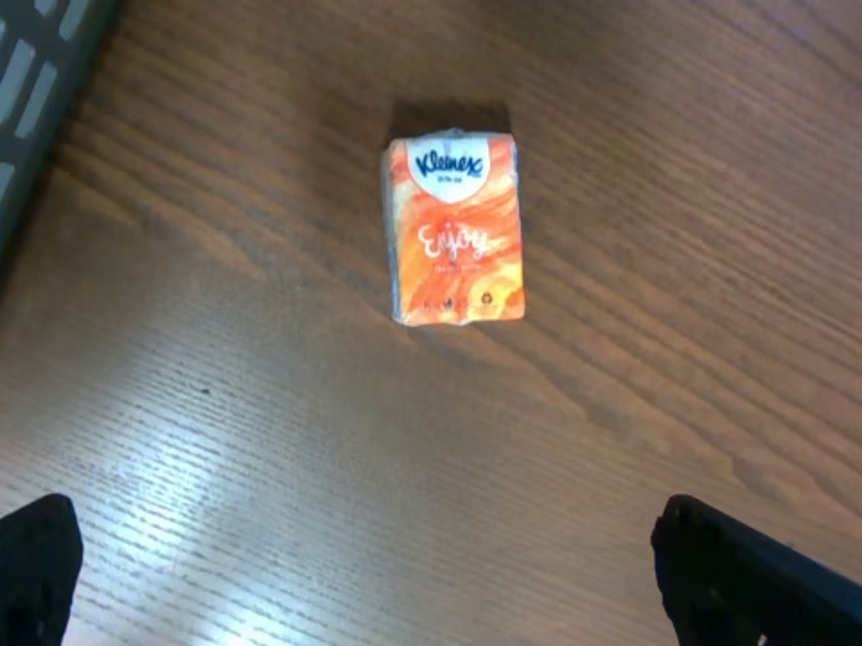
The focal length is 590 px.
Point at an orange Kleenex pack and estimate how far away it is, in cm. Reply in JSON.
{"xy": [451, 169], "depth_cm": 22.9}
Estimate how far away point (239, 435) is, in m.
0.261
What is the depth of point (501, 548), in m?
0.276
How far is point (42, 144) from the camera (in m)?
0.229
